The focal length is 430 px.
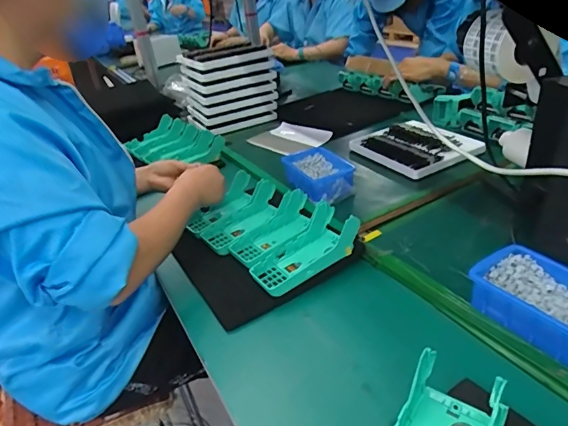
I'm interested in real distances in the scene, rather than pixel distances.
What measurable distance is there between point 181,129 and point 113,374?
0.761 metres

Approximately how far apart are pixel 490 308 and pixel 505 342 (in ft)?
0.147

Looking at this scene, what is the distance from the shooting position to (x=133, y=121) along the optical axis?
1.192 m

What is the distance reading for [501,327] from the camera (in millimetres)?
504

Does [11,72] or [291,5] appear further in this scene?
[291,5]

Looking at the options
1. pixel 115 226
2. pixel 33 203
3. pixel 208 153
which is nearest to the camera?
pixel 33 203

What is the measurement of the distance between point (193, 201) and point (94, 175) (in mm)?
147

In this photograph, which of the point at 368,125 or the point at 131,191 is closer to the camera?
the point at 131,191

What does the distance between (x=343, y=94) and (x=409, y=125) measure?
353 millimetres

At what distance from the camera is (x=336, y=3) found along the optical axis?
189.9cm

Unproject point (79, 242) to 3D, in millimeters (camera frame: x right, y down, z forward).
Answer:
(-248, 36, 519)

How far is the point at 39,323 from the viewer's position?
59.4 centimetres

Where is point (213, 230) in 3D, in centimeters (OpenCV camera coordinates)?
(-12.9, 3.2, 78.1)

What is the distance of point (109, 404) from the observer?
0.690 m

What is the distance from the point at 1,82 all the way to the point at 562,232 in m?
0.717

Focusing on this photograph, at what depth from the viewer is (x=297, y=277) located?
2.031 ft

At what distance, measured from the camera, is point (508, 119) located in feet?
3.083

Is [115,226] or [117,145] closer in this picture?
[115,226]

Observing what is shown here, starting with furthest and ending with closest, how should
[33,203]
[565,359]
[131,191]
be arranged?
[131,191], [33,203], [565,359]

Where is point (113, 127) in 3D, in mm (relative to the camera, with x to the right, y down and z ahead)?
(-451, -225, 1131)

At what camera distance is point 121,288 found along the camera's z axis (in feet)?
1.783

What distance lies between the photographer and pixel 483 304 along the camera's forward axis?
52.6 cm

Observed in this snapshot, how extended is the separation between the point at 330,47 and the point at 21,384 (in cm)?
174.7
